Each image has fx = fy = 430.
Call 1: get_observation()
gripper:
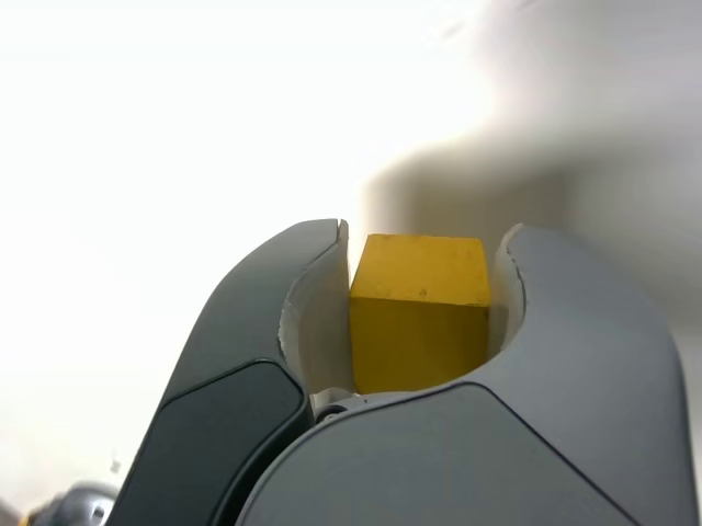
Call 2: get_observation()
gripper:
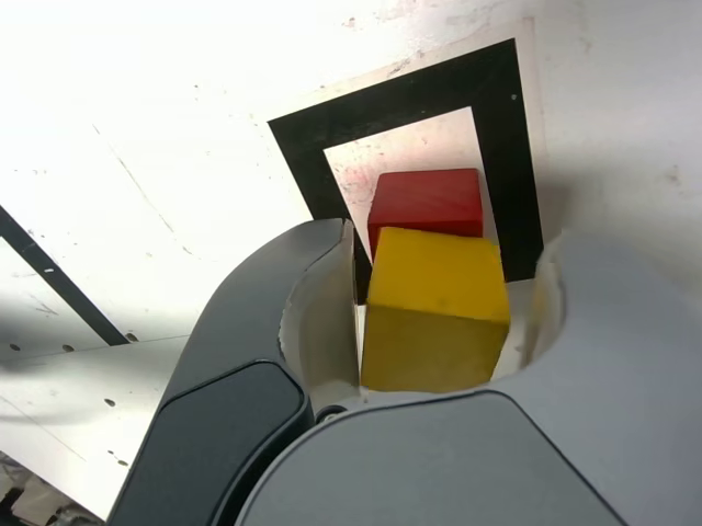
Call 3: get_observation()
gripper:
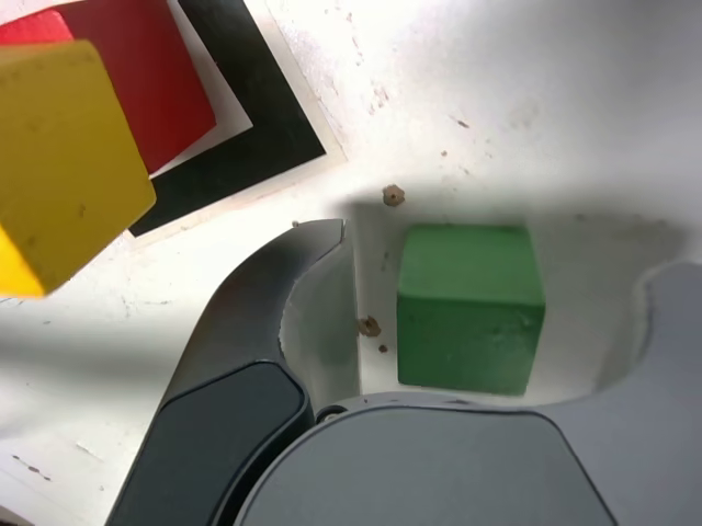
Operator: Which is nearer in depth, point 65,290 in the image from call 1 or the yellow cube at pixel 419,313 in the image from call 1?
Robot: The yellow cube at pixel 419,313 in the image from call 1
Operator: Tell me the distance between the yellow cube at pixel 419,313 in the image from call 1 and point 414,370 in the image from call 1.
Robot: 0.02 m
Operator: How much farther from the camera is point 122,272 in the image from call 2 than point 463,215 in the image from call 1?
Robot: 0.06 m
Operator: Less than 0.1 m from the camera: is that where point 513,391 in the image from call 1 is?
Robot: Yes
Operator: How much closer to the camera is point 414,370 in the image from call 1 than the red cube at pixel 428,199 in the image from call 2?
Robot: 0.03 m
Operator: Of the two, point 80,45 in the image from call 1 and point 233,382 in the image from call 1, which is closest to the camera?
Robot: Point 233,382 in the image from call 1
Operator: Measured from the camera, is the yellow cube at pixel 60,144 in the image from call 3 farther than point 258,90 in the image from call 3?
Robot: No
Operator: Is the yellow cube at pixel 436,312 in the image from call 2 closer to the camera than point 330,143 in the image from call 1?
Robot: Yes
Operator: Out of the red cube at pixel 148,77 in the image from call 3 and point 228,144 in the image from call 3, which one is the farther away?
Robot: Point 228,144 in the image from call 3
